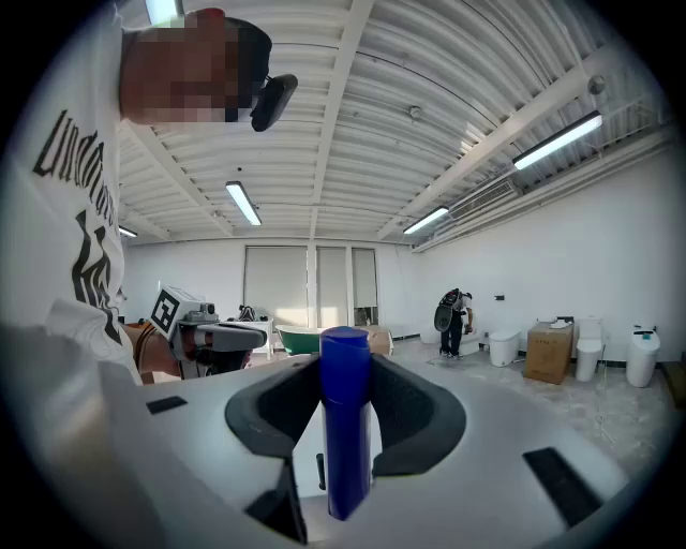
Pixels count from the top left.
How far is the spot at (x=221, y=349) from me, looking through this camera? Measure in feet.
Close to 0.6 ft.
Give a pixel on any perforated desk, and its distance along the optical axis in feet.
I can't see the perforated desk here.
What's the distance to the person at (x=456, y=321) from the camera position? Measure in feet.
Somewhere near 8.2 ft.
